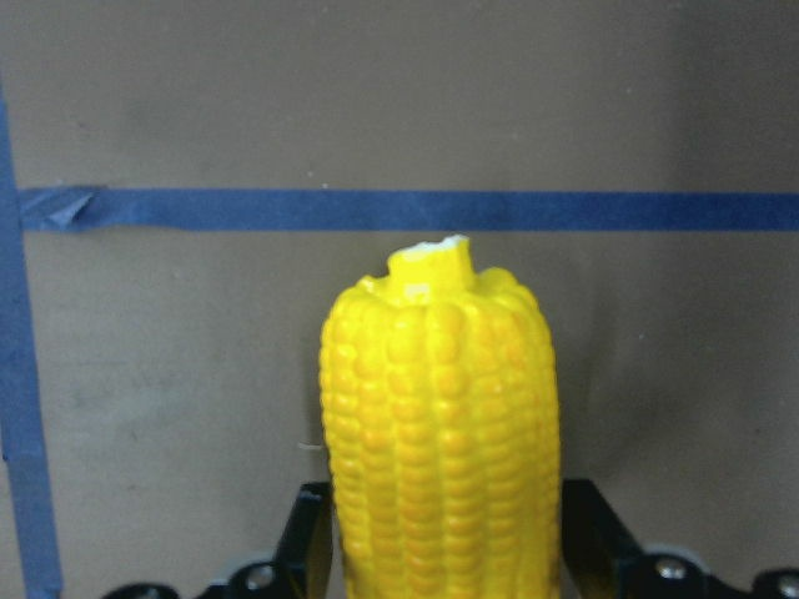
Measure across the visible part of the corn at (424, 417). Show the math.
Physical span ≈ 4.7 cm
Endpoints: (323, 417), (557, 417)
Span in the image = 557 - 323 = 234 px
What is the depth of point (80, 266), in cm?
13.9
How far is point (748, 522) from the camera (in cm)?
17.1
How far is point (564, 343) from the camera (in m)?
0.15
